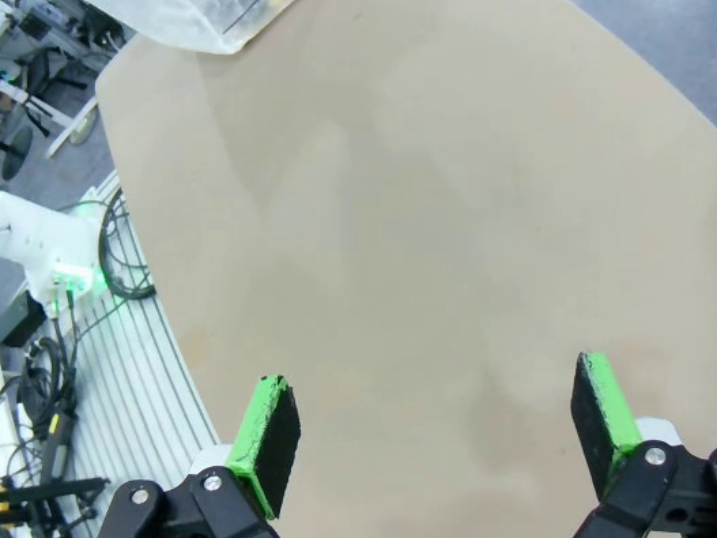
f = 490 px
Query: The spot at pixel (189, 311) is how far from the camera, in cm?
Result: Roughly 53.3 centimetres from the viewpoint.
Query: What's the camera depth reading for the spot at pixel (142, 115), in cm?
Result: Around 68.1 centimetres.
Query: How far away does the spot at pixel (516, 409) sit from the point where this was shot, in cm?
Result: Approximately 39.1 centimetres.
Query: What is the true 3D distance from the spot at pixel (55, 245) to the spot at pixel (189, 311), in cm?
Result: 27.0 centimetres
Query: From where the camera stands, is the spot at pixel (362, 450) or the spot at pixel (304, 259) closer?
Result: The spot at pixel (362, 450) is in front.
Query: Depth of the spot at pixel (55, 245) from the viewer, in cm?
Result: Roughly 61.5 centimetres from the viewpoint.
